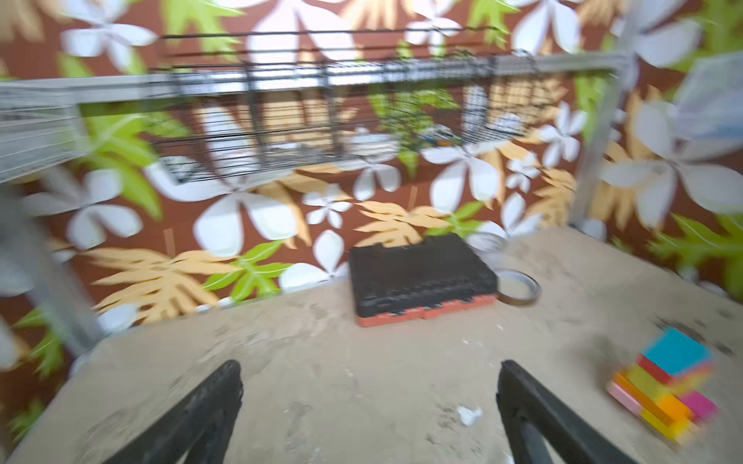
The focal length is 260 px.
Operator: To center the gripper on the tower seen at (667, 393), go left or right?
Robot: Right
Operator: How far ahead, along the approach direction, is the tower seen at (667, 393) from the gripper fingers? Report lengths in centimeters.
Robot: 11.8 cm
